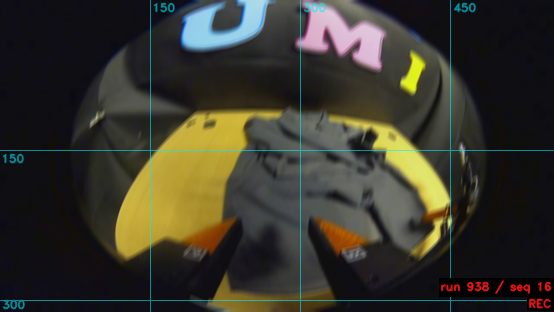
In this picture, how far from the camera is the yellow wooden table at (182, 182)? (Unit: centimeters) 25.0
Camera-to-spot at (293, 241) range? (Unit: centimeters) 17.3
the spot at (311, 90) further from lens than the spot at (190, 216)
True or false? true
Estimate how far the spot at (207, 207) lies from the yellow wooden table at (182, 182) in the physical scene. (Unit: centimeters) 9.9
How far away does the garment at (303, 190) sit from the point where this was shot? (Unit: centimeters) 23.8
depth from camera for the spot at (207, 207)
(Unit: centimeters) 21.4
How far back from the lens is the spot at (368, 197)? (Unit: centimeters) 21.1
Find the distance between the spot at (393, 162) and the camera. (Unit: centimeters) 32.2
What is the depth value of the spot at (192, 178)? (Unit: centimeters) 26.2
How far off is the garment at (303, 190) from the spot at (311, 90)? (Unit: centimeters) 43.6
